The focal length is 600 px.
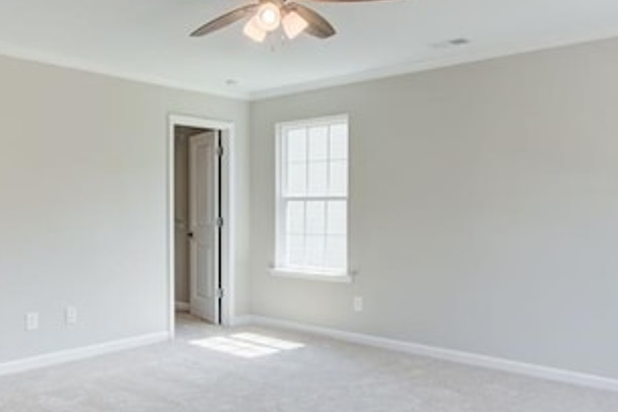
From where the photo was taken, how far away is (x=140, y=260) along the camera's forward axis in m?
5.39

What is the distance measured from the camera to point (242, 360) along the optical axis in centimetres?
492

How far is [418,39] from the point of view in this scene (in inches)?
174

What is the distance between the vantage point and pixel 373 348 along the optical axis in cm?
539

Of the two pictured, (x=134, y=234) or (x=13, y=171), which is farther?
(x=134, y=234)

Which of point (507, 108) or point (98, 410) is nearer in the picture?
point (98, 410)

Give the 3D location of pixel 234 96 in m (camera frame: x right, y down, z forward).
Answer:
(-0.81, -1.16, 6.27)

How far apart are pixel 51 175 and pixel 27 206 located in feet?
1.04

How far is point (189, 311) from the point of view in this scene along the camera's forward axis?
7.00m

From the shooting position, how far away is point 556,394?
4.18 m

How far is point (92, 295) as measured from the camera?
4.99 m

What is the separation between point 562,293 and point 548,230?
46 centimetres

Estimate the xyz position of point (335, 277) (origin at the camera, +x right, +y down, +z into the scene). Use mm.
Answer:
(233, 671, 5755)

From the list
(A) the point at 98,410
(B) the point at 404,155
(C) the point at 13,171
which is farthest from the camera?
(B) the point at 404,155

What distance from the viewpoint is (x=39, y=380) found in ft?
13.9

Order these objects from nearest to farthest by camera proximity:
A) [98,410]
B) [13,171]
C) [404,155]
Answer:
[98,410], [13,171], [404,155]

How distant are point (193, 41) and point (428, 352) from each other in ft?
10.3

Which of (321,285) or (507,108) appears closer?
(507,108)

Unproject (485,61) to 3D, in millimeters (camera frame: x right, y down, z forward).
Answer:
(1369, -1135, 4807)

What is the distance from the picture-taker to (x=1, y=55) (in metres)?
4.32

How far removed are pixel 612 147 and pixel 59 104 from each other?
4145 millimetres

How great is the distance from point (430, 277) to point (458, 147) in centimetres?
110

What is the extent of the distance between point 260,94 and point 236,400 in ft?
11.2
